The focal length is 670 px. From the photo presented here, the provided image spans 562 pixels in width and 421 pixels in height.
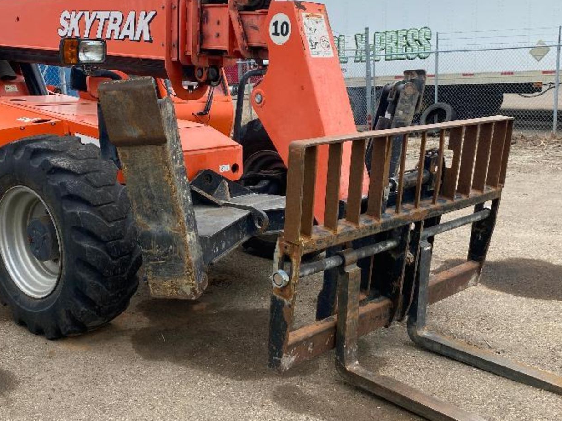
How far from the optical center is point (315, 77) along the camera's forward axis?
378 centimetres

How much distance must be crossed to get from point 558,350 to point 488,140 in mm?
1304

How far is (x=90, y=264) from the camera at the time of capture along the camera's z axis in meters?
3.54

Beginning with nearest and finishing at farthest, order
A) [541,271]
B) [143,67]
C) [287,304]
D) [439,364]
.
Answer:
[287,304]
[439,364]
[143,67]
[541,271]

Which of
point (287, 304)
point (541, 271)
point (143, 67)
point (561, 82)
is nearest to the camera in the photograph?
point (287, 304)

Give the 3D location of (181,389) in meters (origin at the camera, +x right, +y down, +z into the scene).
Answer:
(-0.52, 0.94, 3.49)

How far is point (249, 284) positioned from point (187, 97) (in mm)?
1480

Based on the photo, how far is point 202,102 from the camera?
5.84 m

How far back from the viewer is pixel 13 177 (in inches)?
152

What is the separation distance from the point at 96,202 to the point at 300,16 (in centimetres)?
154

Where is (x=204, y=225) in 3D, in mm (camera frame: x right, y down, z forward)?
(-413, 81, 3557)

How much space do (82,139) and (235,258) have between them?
1.87 metres

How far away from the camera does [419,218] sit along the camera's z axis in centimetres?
362

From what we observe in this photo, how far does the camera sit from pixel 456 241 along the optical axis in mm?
6433

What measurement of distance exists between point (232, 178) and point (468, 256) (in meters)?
1.68

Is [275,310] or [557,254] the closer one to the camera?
[275,310]

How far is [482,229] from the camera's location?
4.26m

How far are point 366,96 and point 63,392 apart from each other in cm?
1208

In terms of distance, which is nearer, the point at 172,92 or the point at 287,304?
the point at 287,304

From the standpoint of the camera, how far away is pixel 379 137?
3.28 metres

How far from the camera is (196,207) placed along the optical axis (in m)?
4.00

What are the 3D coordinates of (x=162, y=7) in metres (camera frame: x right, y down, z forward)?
(-0.78, -1.33, 4.32)

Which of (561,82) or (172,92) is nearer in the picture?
(172,92)
